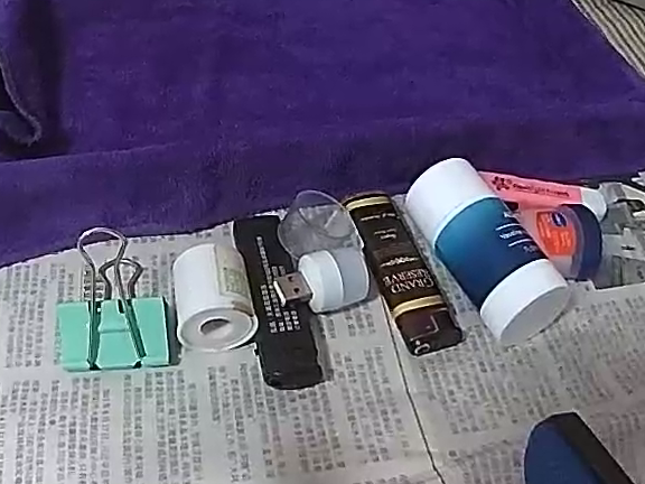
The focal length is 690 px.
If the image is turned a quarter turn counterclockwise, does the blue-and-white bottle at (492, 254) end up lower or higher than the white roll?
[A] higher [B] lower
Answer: [A] higher
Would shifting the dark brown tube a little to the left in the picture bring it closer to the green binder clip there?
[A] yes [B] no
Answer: [A] yes
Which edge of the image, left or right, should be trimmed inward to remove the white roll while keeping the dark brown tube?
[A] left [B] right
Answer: [A] left
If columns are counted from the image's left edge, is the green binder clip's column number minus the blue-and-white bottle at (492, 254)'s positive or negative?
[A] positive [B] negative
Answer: [B] negative
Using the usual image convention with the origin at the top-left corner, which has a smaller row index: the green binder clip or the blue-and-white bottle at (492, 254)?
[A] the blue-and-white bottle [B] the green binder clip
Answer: [A] the blue-and-white bottle
